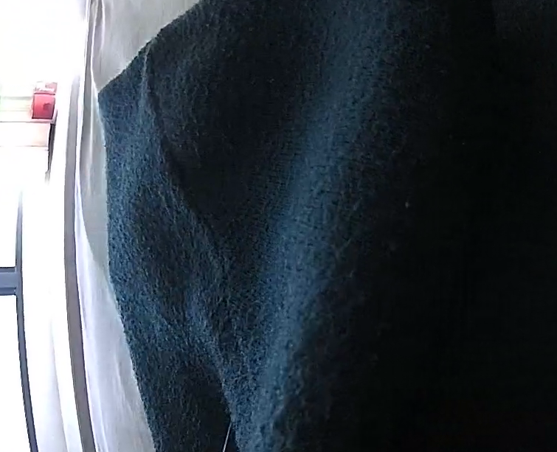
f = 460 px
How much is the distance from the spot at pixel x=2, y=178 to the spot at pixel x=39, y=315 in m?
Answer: 0.77 metres
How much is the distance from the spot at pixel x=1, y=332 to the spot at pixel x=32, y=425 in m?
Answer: 0.52 metres
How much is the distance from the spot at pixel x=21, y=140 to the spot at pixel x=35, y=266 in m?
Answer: 0.67 metres
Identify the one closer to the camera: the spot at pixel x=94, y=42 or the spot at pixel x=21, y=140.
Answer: the spot at pixel x=94, y=42
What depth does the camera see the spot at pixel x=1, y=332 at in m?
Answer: 2.03 metres
